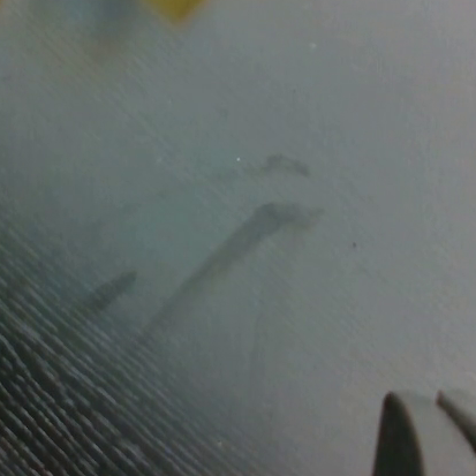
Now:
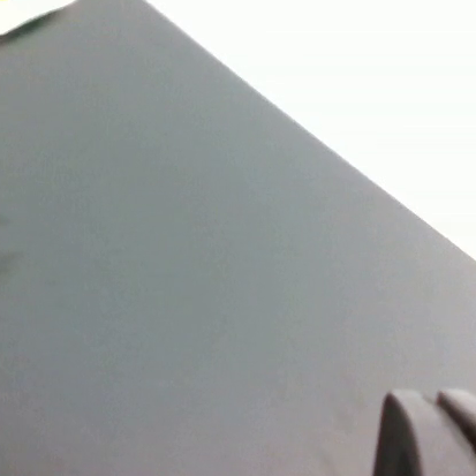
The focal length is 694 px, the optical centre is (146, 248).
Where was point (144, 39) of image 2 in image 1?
out of view
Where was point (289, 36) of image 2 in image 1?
out of view
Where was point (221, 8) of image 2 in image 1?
out of view
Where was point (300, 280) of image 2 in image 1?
out of view
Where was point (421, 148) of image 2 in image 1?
out of view
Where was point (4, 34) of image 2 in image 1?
out of view
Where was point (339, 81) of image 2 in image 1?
out of view
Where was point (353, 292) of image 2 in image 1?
out of view
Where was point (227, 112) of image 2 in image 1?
out of view
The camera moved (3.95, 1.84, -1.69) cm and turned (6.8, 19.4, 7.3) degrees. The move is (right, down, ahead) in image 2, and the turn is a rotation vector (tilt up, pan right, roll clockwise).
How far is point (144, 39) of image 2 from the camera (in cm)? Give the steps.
Match in image 1: out of view, so can't triangulate
Estimated depth ≈ 59.3 cm
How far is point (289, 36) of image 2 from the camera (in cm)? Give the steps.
Match in image 1: out of view, so can't triangulate
Estimated depth ≈ 65.6 cm
